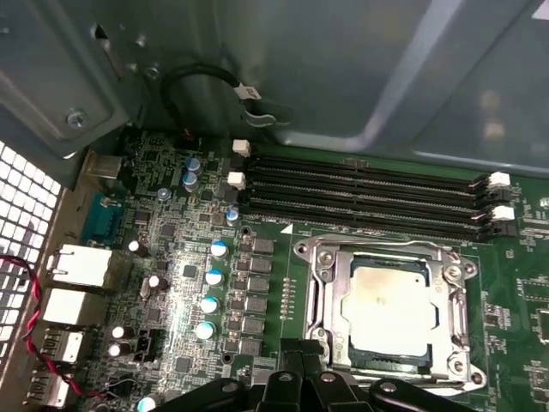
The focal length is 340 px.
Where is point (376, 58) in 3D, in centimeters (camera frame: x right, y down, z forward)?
(4.4, -6.4, 14.3)

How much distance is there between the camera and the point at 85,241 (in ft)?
0.570

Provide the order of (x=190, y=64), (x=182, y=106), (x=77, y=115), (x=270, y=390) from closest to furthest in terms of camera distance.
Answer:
1. (x=270, y=390)
2. (x=77, y=115)
3. (x=190, y=64)
4. (x=182, y=106)

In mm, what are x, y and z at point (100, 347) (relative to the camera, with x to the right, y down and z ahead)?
(-85, 67, 167)

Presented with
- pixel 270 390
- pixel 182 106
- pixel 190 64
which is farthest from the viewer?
pixel 182 106

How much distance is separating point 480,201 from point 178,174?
0.574 ft

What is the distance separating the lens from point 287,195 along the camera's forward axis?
0.644 ft

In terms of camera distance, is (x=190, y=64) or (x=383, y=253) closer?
(x=190, y=64)

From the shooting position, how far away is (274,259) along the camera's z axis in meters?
0.186

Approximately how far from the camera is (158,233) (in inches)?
7.39

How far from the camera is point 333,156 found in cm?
20.7

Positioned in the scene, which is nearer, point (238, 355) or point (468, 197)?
point (238, 355)

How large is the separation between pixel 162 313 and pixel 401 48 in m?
0.165

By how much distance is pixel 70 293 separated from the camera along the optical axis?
0.486 feet

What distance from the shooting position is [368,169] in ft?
0.665

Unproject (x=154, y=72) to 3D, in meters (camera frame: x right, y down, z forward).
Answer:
(-0.055, -0.065, 0.158)

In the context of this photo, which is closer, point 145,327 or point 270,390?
point 270,390

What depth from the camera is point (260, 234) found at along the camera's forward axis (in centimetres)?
19.0

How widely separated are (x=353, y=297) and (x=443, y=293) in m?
0.048

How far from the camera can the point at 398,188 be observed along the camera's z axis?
0.657 ft

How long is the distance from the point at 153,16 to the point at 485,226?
19.4 centimetres

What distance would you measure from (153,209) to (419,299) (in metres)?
0.152

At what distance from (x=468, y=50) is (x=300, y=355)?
137mm
